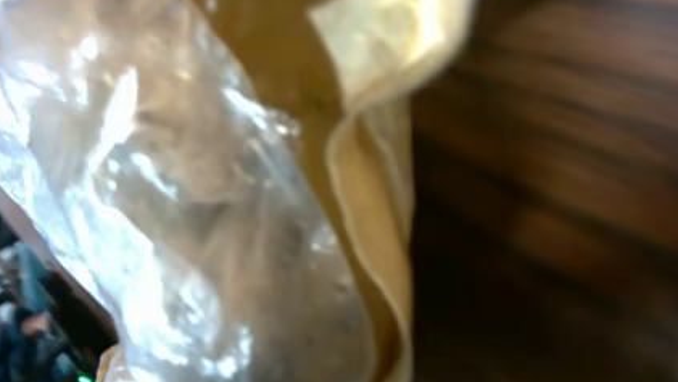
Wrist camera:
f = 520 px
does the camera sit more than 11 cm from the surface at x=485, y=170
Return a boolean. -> false
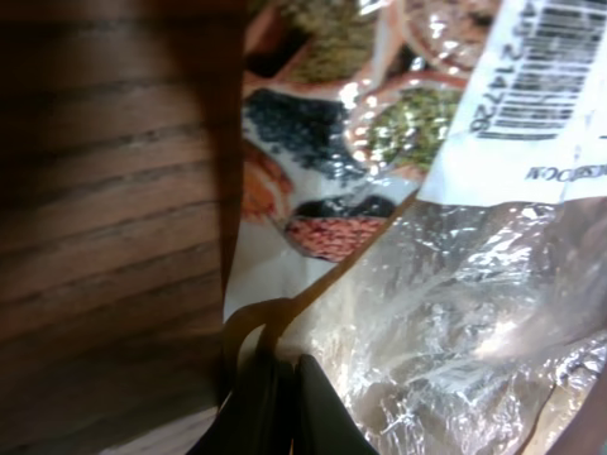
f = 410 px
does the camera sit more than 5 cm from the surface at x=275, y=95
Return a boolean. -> true
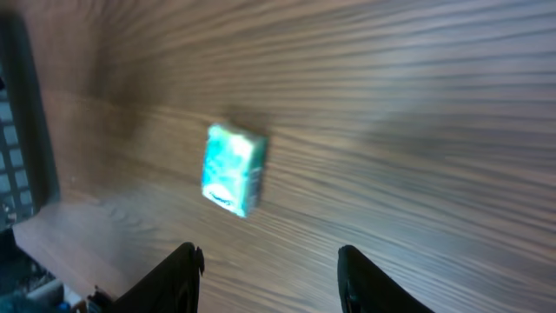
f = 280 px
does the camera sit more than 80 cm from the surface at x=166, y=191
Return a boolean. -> false
